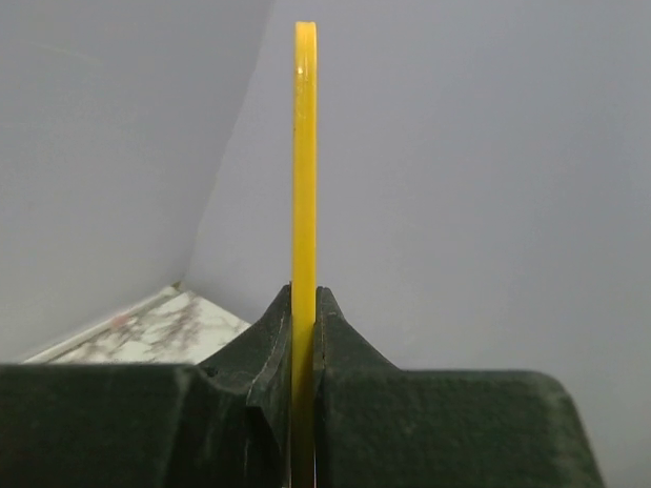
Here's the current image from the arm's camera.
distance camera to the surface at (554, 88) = 0.477 m
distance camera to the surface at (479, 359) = 0.568 m
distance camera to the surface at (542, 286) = 0.527 m
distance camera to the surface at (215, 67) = 0.487 m
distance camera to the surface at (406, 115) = 0.529 m
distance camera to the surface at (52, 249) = 0.386 m
